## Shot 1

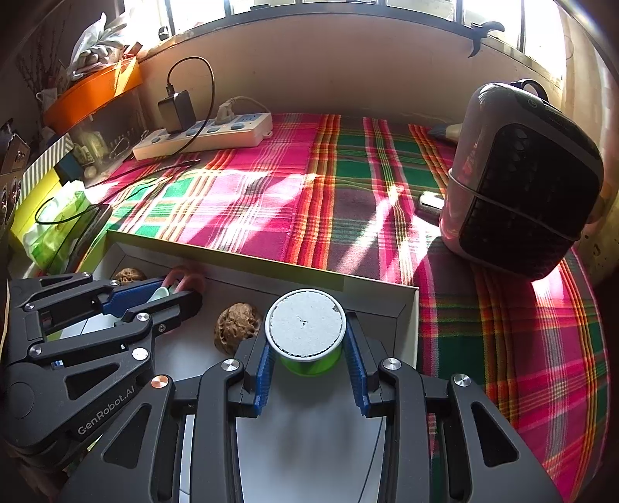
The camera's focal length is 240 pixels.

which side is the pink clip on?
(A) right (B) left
(B) left
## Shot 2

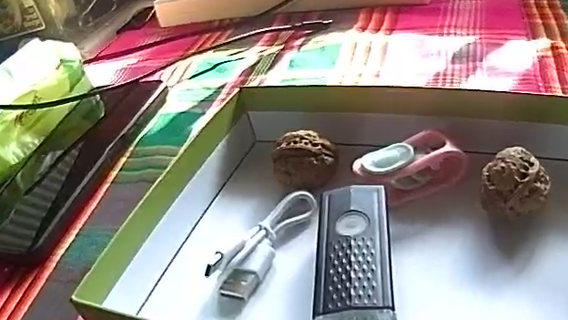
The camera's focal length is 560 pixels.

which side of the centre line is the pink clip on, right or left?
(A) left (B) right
(B) right
